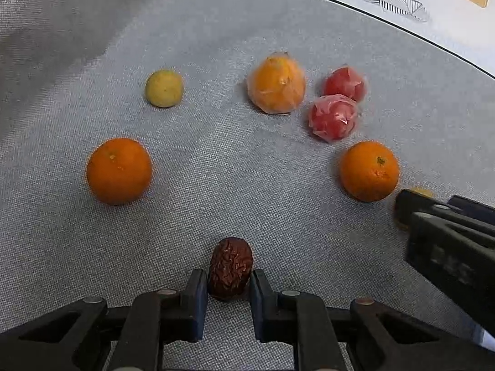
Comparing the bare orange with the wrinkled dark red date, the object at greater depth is the bare orange.
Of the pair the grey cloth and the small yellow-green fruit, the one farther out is the small yellow-green fruit.
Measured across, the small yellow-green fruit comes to 27 millimetres.
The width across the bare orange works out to 39 millimetres.
